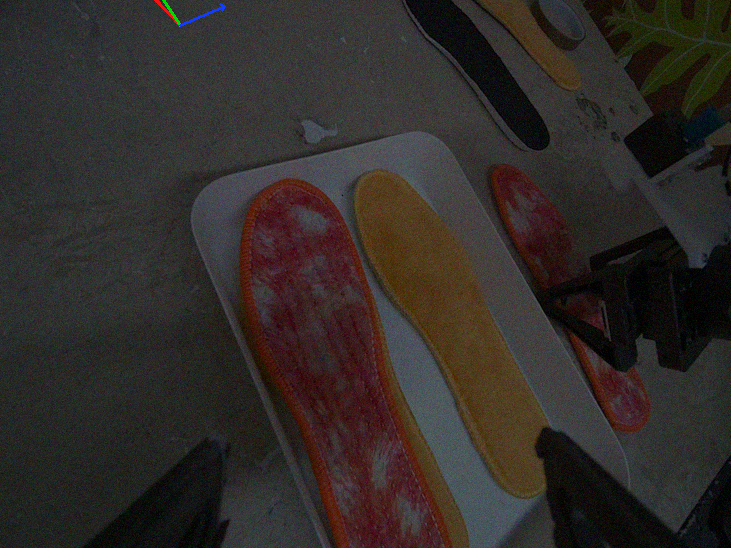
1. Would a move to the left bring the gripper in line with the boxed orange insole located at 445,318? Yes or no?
No.
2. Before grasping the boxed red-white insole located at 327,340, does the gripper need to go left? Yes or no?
Yes.
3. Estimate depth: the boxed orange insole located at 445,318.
About 245 mm.
